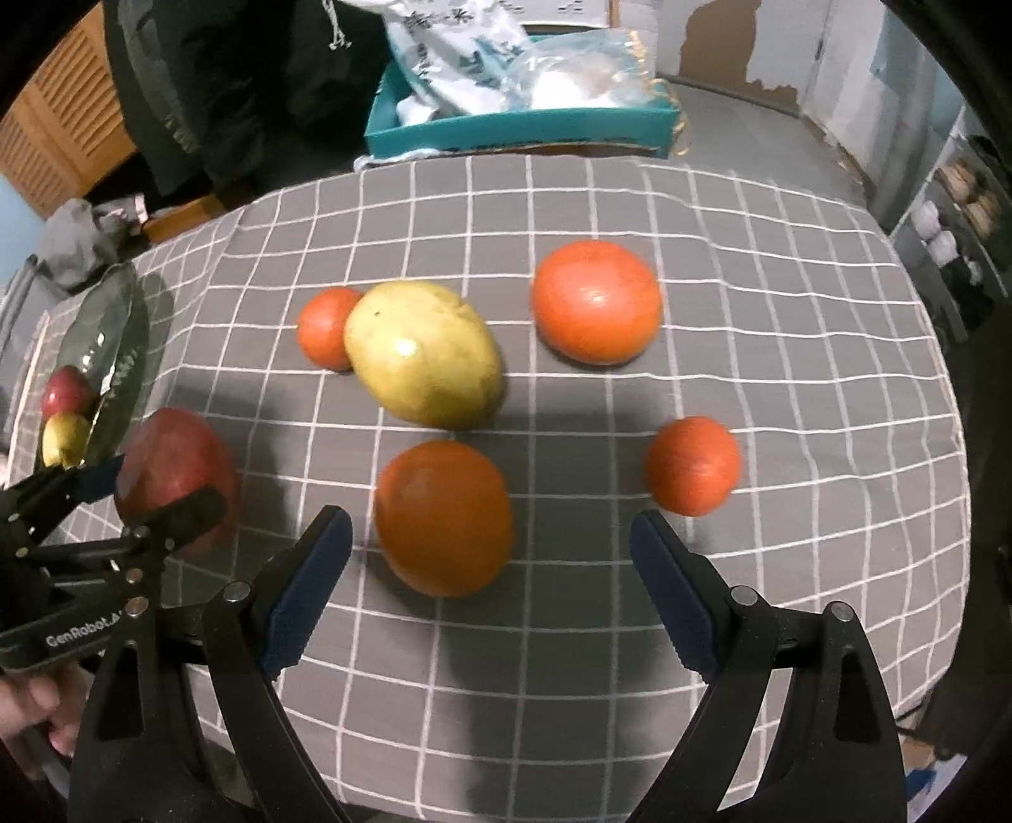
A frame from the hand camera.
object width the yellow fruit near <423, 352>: 57 millimeters
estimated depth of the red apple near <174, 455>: 127 millimeters
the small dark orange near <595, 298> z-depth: 160 millimeters
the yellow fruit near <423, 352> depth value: 154 millimeters
